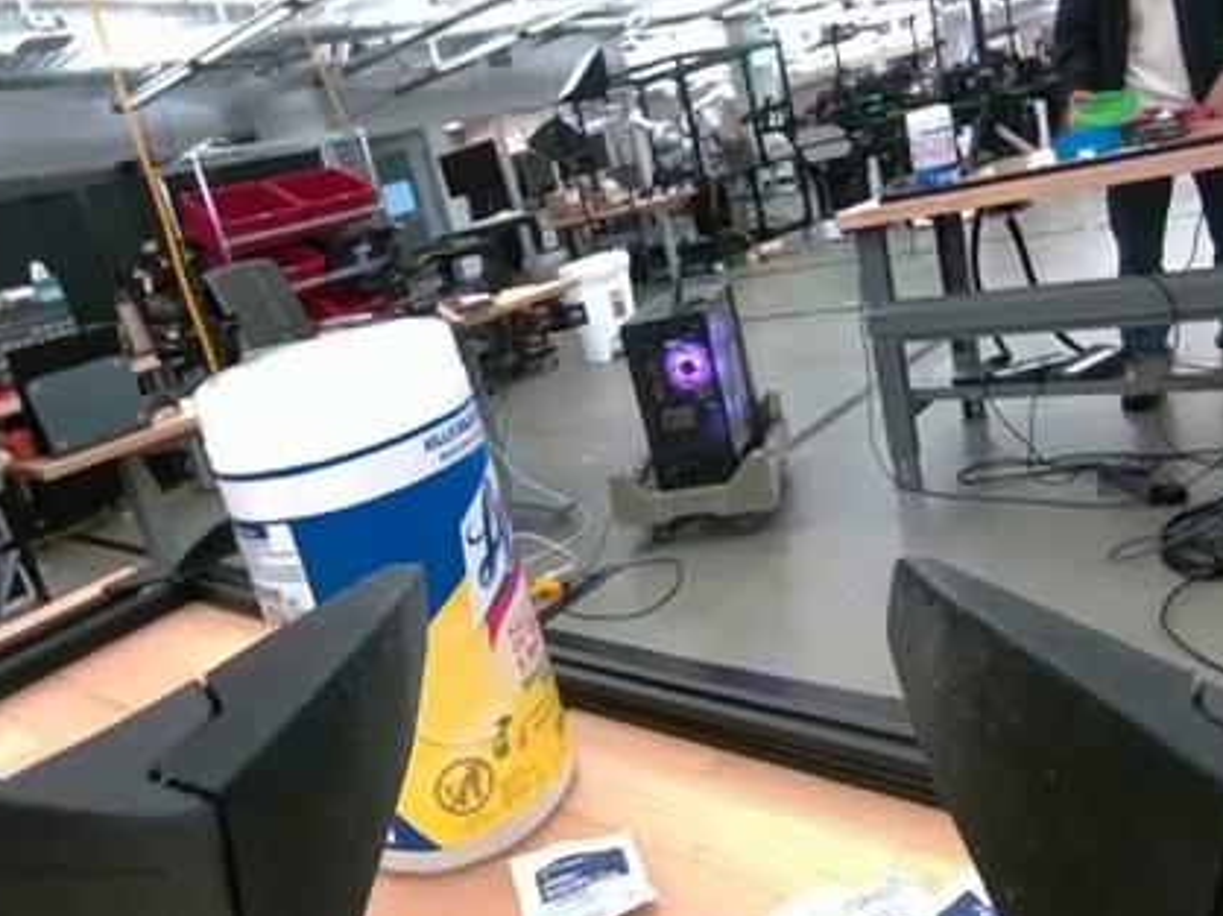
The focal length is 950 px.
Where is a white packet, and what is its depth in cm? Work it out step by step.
Pixel: (580, 882)
Edges: (518, 911), (643, 869)
Size in pixels = sqrt((643 - 518)^2 + (911 - 869)^2) = 132 px
Actual size ≈ 5.1 cm
Depth = focal length * actual size / size in pixels = 950 * 5.1 / 132 = 36.7 cm
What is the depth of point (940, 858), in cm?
34.3
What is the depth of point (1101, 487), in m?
2.424
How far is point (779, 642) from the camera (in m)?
2.075
